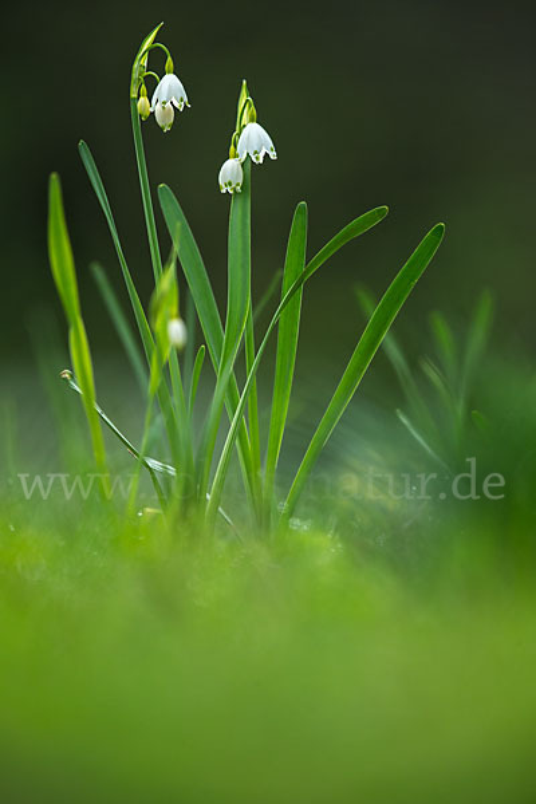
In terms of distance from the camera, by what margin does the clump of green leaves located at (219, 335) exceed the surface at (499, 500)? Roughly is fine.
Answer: 291 mm
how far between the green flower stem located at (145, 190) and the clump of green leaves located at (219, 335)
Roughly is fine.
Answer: 121 mm
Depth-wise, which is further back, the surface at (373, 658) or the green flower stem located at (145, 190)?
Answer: The green flower stem located at (145, 190)
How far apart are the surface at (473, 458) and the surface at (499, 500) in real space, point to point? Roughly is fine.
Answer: 35 mm
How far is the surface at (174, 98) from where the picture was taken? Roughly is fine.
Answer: 811 mm
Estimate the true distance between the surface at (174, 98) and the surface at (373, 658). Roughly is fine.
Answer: 443 mm
